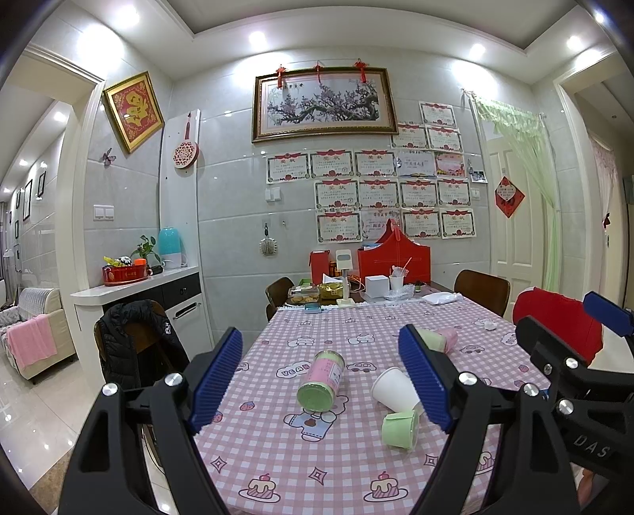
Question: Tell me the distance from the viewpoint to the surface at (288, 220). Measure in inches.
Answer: 58.8 inches

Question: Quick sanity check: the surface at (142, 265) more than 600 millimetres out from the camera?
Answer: yes

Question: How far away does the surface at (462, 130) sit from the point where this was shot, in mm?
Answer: 1341 millimetres

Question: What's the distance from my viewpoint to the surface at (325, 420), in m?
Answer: 0.354 metres

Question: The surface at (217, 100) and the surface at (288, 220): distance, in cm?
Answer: 111.4 centimetres

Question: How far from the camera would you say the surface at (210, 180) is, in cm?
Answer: 148.7 centimetres

